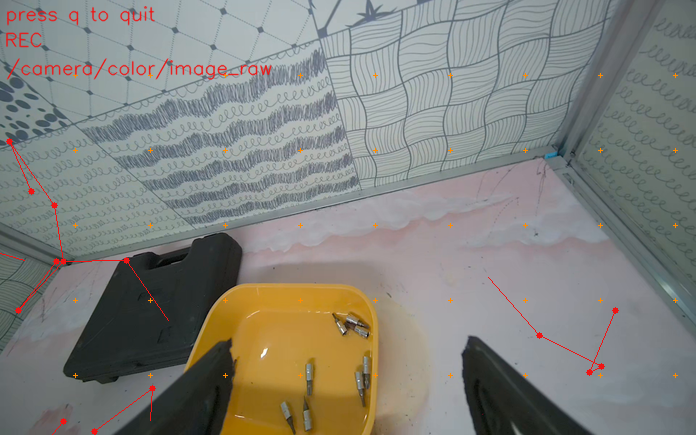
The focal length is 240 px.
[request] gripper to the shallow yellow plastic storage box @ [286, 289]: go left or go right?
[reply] Left.
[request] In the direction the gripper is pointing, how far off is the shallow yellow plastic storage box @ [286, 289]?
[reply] 7.8 inches.
